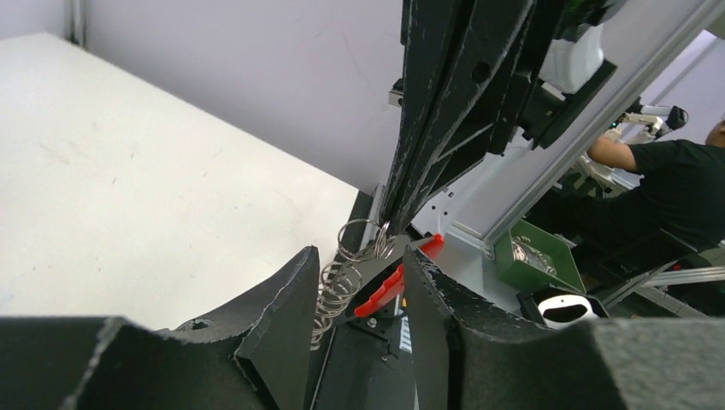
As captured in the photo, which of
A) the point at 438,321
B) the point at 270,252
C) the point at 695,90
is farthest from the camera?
the point at 695,90

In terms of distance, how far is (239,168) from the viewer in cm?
68.9

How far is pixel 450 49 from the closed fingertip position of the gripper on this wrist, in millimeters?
99

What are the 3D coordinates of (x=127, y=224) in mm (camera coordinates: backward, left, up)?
(-496, 323, -21)

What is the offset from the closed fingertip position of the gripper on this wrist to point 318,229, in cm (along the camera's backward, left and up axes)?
(-51.6, 8.6, -1.8)

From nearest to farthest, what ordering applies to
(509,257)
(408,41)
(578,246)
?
1. (408,41)
2. (509,257)
3. (578,246)

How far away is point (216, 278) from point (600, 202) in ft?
6.344

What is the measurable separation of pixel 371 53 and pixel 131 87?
47.7 cm

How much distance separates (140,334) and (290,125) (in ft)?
2.710

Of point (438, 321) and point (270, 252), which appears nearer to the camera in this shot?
point (438, 321)

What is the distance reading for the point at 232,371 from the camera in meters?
0.054

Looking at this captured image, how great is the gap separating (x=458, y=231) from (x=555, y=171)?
0.801 feet

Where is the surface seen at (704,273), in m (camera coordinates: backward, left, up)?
(-2.551, -2.352, -0.452)

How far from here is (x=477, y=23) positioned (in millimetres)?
154

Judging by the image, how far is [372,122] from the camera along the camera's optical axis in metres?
0.801

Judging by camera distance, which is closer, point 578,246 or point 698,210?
point 698,210

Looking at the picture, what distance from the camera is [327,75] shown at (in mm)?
755

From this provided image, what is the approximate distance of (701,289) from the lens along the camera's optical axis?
283.2cm

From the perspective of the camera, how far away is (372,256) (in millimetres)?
186

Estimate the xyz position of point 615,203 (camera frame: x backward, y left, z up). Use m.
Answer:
(-1.738, -1.177, 0.024)

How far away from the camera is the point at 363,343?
52.6cm

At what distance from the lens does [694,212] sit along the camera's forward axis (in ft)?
4.782

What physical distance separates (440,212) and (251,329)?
49.8 cm

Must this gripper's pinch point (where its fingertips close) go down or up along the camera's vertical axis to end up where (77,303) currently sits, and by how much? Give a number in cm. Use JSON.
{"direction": "down", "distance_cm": 8.5}

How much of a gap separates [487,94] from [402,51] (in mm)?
578

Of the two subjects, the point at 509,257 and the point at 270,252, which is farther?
the point at 509,257

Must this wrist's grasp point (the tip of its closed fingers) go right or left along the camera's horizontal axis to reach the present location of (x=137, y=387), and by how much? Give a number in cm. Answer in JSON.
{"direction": "left", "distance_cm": 2.1}
